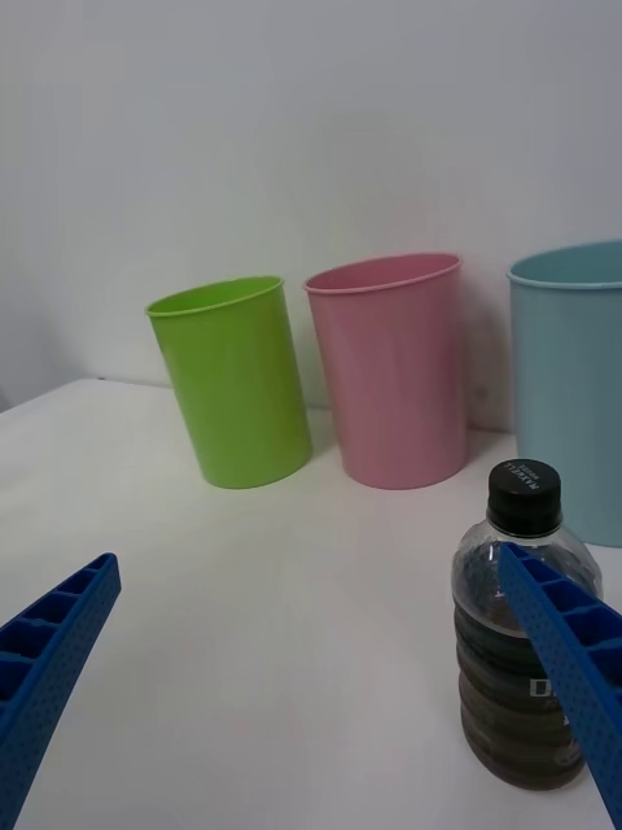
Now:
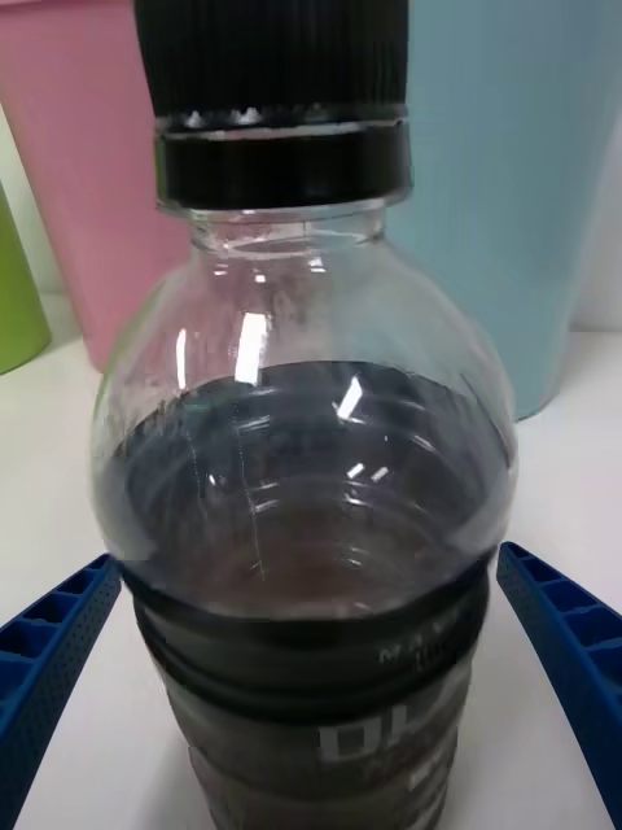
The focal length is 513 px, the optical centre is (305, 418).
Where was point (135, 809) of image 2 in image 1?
[426, 734]
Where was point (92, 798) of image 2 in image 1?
[404, 725]
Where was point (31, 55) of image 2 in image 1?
[346, 313]
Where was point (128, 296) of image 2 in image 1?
[383, 436]
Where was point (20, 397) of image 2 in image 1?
[306, 493]
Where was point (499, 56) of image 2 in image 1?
out of view
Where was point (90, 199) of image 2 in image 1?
[366, 381]
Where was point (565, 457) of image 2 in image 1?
out of view
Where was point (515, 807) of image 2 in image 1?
out of view
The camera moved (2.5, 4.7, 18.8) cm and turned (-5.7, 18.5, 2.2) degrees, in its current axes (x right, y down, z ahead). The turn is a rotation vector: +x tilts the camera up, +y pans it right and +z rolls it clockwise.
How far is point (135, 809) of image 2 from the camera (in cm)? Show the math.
Match in image 1: (426, 734)
Lens distortion: too large to triangulate
Estimated depth ~ 14.5 cm
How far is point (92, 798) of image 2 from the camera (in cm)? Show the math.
Match in image 1: (404, 725)
Lens distortion: too large to triangulate
Estimated depth ~ 14.8 cm
